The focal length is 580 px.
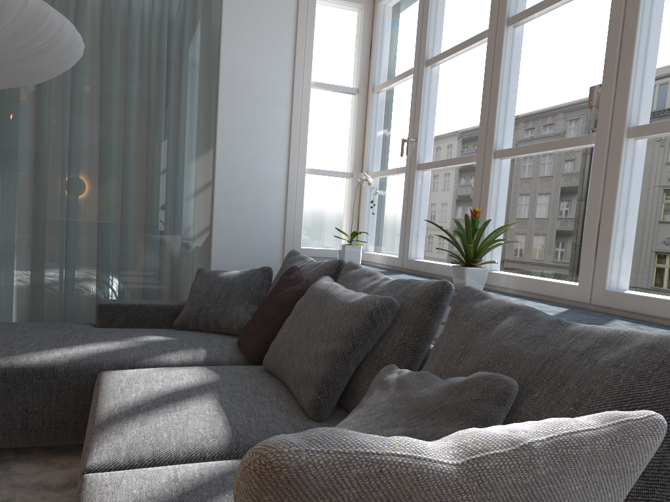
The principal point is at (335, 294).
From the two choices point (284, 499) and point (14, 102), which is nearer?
point (284, 499)

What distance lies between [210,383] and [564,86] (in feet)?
84.7

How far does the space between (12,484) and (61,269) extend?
4.78ft

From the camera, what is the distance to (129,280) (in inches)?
133

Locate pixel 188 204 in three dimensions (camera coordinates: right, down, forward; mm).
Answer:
(-866, -531, 3427)

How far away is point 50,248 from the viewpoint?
3207mm

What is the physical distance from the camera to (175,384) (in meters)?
2.02

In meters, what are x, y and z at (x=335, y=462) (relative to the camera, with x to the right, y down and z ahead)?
(0.00, 0.14, 0.49)

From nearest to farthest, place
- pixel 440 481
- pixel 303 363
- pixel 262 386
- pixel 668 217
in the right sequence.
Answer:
1. pixel 440 481
2. pixel 303 363
3. pixel 262 386
4. pixel 668 217

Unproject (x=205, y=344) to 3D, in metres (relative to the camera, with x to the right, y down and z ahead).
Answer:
(-0.60, 0.23, 2.69)

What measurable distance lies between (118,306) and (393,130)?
26.1m

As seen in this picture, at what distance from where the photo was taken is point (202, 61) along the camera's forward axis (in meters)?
3.35

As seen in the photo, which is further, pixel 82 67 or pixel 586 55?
pixel 586 55

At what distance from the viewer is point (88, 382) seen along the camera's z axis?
2.28 meters

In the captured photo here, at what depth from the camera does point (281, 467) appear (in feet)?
1.54

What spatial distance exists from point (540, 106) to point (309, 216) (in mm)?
12498

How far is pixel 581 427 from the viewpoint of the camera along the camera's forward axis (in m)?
0.61

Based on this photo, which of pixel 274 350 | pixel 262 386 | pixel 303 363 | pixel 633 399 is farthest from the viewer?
pixel 274 350

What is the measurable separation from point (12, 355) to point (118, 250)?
3.81 feet

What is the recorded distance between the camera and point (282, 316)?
2424mm

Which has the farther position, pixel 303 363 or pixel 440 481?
pixel 303 363

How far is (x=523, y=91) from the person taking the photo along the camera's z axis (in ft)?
81.7

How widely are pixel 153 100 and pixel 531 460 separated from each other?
324 centimetres
